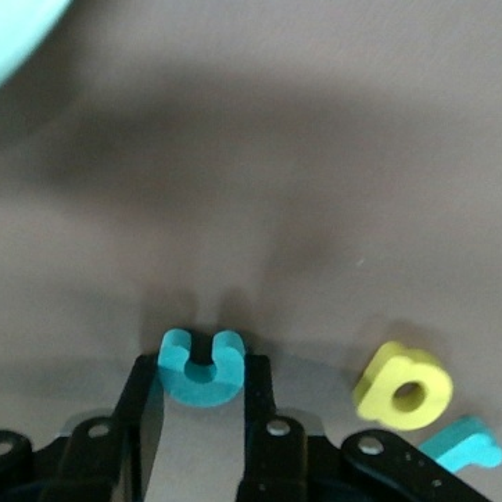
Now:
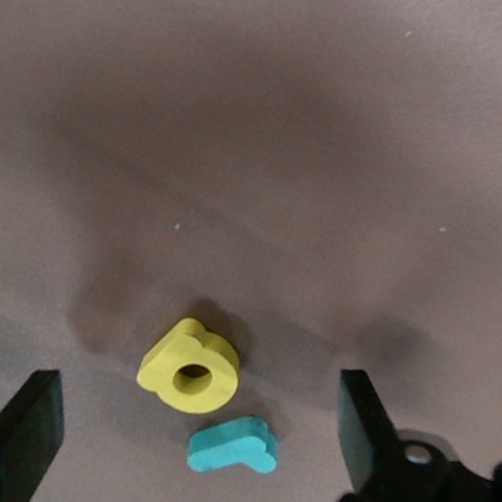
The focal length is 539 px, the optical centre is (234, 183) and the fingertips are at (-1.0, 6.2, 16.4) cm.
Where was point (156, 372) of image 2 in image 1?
[374, 400]
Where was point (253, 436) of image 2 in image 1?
[473, 434]
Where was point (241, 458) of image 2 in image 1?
[470, 458]
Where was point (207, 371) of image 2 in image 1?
[421, 385]
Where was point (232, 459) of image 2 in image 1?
[462, 462]
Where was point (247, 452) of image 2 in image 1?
[473, 451]
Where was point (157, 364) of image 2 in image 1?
[373, 392]
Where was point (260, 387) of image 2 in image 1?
[467, 387]
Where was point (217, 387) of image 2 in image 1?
[433, 397]
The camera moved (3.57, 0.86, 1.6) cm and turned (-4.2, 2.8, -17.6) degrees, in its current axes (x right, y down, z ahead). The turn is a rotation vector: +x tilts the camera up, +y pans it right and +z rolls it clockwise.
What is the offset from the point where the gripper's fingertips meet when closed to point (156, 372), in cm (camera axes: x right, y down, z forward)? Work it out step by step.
In image 1: (374, 400)
Lens distortion: small
Corrected for the turn = (374, 400) rotated by (4.2, -2.8, 17.6) degrees = (280, 381)
Disparity in x = 280 - 156 = 124 px
Pixels from centre = 280 - 234 = 46 px
Depth = (focal length * move right - pixels from centre * move ahead) / disparity = (539 * 3.57 - 46 * 1.6) / 124 = (1924.23 - 73.6) / 124 = 1850.63 / 124 = 14.9 cm
Right of the camera = (x - centre x) * depth / focal length = (156 - 234) * 14.9 / 539 = -2.2 cm
Down from the camera = (y - centre y) * depth / focal length = (372 - 183) * 14.9 / 539 = 5.2 cm
Offset = (right, down, depth) - fingertips = (-2.2, 5.2, 14.9) - (-1.0, 6.2, 16.4) = (-1.2, -1.0, -1.5) cm
Between the fingers? maybe
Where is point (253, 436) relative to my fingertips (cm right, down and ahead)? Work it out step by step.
In image 1: (473, 434)
Lens distortion: small
Corrected for the turn = (473, 434) rotated by (4.2, -2.8, 17.6) degrees = (359, 437)
Disparity in x = 359 - 253 = 106 px
Pixels from centre = 359 - 234 = 125 px
Depth = (focal length * move right - pixels from centre * move ahead) / disparity = (539 * 3.57 - 125 * 1.6) / 106 = (1924.23 - 200) / 106 = 1724.23 / 106 = 16.3 cm
Right of the camera = (x - centre x) * depth / focal length = (253 - 234) * 16.3 / 539 = 0.6 cm
Down from the camera = (y - centre y) * depth / focal length = (436 - 183) * 16.3 / 539 = 7.7 cm
Offset = (right, down, depth) - fingertips = (0.6, 7.7, 16.3) - (-1.0, 6.2, 16.4) = (1.6, 1.5, -0.1) cm
Between the fingers? maybe
